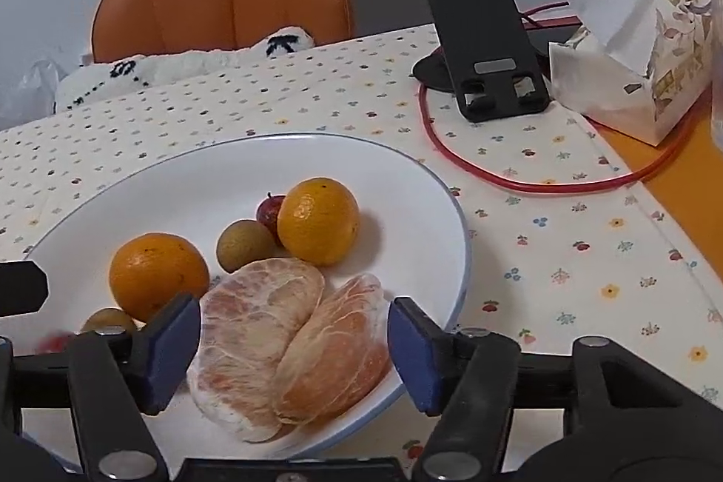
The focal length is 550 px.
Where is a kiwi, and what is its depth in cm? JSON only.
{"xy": [244, 241], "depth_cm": 24.9}
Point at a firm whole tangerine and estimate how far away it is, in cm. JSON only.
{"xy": [154, 268], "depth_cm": 22.3}
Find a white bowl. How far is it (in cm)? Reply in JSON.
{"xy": [413, 241], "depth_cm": 22.6}
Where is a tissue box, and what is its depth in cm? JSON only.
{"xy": [593, 84], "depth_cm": 30.0}
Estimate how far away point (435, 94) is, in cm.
39.9
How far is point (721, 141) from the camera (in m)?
0.26
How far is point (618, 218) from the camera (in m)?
0.23
